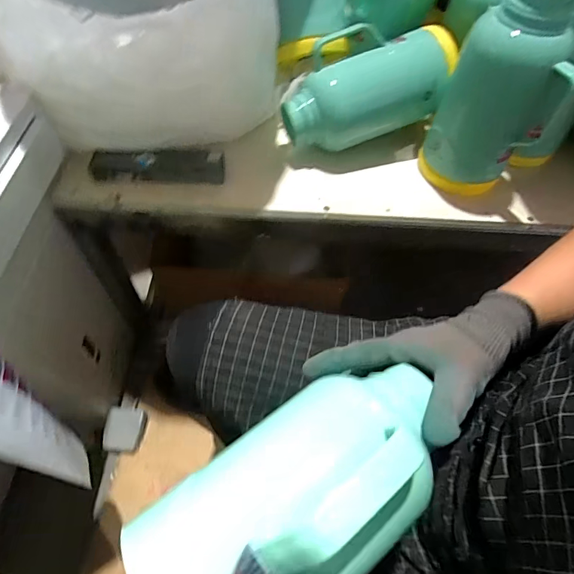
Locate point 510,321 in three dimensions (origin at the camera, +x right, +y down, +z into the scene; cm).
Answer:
(19.7, 3.0, 35.6)

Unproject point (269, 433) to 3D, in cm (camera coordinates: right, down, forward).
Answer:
(-1.4, 11.2, 31.0)

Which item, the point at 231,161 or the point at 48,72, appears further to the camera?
the point at 231,161

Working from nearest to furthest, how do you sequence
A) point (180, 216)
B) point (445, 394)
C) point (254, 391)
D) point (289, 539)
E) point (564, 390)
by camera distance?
point (289, 539) → point (564, 390) → point (445, 394) → point (254, 391) → point (180, 216)

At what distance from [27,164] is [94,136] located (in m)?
0.11

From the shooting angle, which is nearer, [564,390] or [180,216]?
[564,390]

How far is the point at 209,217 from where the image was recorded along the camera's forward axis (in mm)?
617

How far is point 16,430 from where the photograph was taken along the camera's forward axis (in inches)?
17.75

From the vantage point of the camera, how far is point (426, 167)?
67.6 cm

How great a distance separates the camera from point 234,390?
16.70 inches

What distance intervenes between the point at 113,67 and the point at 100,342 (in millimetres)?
540

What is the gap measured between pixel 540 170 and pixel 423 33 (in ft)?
1.02

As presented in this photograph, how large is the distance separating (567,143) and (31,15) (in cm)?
78.7

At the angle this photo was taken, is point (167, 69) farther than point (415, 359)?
Yes

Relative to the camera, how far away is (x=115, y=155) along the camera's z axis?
1.984 feet

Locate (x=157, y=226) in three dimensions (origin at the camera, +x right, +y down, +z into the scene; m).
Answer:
(-0.204, -0.095, 0.637)

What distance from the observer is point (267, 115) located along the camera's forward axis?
0.73 meters

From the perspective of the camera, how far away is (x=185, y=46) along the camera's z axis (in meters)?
0.47

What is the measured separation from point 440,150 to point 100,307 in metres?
0.68

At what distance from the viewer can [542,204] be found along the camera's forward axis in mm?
748

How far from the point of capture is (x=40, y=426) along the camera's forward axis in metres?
0.49

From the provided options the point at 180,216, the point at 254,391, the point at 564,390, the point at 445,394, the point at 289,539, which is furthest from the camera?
the point at 180,216

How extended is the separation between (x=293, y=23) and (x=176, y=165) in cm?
66.3
